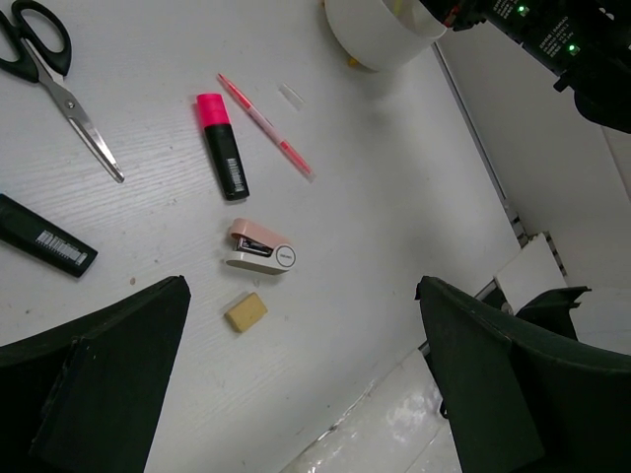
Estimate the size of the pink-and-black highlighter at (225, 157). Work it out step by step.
Real size ≈ 10.5 cm
Opposite edges: (207, 93), (238, 199)
Size in pixels = √((238 - 207)² + (199 - 93)²) = 110 px
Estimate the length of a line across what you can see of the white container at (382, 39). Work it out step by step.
Real size ≈ 13.1 cm
Opposite edges: (335, 35), (441, 35)
Size in pixels = 441 - 335 = 106 px
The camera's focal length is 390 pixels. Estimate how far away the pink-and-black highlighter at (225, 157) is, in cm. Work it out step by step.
Depth = focal length · real size / size in pixels = 390 · 10.5 / 110 = 37.2 cm
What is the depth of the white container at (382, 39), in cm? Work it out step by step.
Depth = focal length · real size / size in pixels = 390 · 13.1 / 106 = 48.2 cm
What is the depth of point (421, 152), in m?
0.56
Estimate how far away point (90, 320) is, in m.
0.10
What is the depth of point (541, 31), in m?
0.34
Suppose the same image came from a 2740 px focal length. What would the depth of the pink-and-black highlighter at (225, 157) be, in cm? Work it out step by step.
Depth = focal length · real size / size in pixels = 2740 · 10.5 / 110 = 261.5 cm
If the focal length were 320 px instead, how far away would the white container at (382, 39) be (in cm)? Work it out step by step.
Depth = focal length · real size / size in pixels = 320 · 13.1 / 106 = 39.5 cm
